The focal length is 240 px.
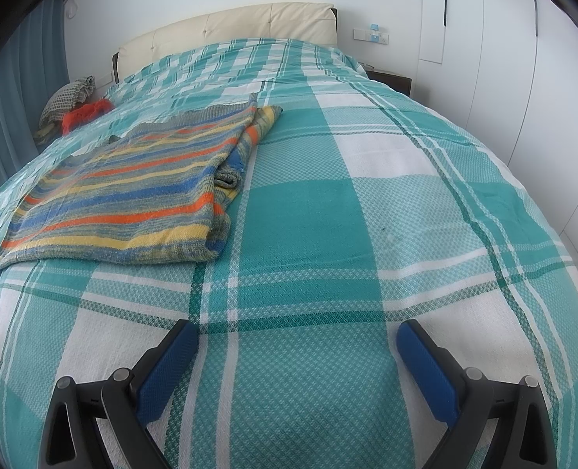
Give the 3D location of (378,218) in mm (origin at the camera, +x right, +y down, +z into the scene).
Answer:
(51, -10, 130)

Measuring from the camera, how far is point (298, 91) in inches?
14.23

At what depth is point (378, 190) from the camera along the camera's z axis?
14.9cm

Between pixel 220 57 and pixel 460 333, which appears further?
pixel 220 57

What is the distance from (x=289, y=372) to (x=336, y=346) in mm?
20

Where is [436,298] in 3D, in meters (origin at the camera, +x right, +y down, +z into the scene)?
(0.066, 0.028, 0.091)

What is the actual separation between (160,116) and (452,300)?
0.461 meters

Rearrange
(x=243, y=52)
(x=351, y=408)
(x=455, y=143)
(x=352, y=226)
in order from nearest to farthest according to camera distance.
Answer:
(x=351, y=408) < (x=352, y=226) < (x=455, y=143) < (x=243, y=52)

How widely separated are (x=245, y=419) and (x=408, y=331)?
67mm

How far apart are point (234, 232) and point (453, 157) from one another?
0.207 metres

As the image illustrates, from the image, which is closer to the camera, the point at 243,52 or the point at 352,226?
the point at 352,226

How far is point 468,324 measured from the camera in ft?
0.258

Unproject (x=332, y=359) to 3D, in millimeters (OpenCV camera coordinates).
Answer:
(15, 44, 77)

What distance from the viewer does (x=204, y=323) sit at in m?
0.090

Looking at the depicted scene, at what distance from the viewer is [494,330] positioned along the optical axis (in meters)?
0.073

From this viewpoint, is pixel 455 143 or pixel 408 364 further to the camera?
pixel 455 143

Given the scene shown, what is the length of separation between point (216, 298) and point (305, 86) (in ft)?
1.420

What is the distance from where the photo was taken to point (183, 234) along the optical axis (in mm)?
120

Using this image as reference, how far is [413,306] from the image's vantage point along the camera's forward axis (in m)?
0.089

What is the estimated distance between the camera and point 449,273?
3.89 inches

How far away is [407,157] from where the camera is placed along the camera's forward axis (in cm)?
17.9

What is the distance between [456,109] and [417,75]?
0.628 metres

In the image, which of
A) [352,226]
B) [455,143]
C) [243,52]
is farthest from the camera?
[243,52]
